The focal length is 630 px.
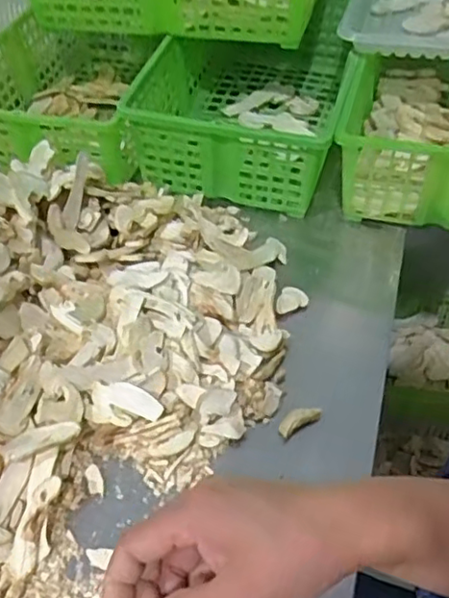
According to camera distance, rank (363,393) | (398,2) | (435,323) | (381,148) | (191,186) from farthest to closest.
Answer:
1. (435,323)
2. (398,2)
3. (191,186)
4. (381,148)
5. (363,393)

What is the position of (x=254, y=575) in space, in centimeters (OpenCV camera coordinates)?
(1.5, 13.6, 30.0)

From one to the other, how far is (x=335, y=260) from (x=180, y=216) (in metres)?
0.16

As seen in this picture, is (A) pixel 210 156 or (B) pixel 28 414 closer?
(B) pixel 28 414

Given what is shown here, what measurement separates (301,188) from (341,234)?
6.3 centimetres

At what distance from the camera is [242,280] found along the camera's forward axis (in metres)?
0.60

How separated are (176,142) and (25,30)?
0.33m

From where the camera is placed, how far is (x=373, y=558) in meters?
0.31

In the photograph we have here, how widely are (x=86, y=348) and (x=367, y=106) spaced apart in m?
0.44

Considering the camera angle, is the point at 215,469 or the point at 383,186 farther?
the point at 383,186

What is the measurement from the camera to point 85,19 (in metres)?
0.76

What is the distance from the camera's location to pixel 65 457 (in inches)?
18.59

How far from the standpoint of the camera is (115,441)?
1.595 feet

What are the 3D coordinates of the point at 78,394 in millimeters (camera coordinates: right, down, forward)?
(-114, 75, 483)

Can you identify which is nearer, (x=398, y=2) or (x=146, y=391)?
(x=146, y=391)

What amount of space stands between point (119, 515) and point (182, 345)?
5.70 inches

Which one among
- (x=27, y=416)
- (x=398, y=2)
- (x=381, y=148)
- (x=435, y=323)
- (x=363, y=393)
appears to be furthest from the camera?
(x=435, y=323)

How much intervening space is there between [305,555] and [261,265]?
1.167ft

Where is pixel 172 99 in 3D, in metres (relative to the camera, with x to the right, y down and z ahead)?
(-0.062, -0.235, 0.762)

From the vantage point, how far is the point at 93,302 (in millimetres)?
544

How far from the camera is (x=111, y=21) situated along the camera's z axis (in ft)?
2.46

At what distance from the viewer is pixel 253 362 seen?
532 mm

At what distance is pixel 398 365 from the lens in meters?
1.07
